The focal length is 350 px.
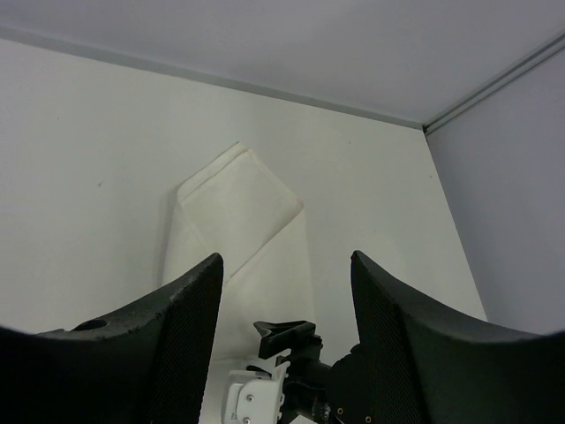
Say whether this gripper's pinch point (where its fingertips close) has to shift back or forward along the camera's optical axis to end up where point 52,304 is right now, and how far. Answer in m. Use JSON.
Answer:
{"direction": "forward", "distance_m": 0.232}

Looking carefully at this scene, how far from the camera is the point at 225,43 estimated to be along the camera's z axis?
564 mm

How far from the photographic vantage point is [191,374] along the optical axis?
0.102 m

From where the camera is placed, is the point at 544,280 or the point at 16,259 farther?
the point at 544,280

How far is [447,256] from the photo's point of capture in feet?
2.577

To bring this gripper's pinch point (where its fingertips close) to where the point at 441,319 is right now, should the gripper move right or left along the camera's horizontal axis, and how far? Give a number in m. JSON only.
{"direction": "right", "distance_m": 0.037}

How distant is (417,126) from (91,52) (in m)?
0.778

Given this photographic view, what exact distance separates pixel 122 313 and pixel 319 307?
0.503 meters

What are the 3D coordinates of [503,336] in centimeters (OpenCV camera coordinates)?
(3.8, 2.2, 6.1)

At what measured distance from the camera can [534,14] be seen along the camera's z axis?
63.7 centimetres

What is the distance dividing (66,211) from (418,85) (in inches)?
28.83

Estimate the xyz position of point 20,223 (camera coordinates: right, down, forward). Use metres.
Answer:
(-0.306, 0.012, 0.392)

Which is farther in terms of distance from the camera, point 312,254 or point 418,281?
point 418,281

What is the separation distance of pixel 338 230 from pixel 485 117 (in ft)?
1.710

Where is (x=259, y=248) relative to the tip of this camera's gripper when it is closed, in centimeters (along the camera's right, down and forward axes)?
(-4.1, 3.6, 39.4)

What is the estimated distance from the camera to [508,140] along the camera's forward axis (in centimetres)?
80.5

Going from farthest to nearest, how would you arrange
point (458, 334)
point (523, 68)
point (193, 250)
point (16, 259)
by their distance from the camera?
point (523, 68) > point (193, 250) > point (16, 259) > point (458, 334)

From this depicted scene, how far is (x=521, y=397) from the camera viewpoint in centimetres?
4.4

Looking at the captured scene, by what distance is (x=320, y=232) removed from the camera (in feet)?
2.026

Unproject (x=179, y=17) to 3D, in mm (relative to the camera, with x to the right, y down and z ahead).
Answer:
(-158, -287, 501)

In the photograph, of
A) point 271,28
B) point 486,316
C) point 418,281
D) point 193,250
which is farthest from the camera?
point 486,316

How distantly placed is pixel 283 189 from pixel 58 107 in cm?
35.0

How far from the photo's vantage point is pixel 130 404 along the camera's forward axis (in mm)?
68

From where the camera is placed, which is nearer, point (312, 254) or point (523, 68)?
point (312, 254)

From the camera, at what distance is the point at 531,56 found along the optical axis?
29.47 inches

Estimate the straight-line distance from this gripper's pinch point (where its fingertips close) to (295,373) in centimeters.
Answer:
26.1

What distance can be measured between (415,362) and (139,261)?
433mm
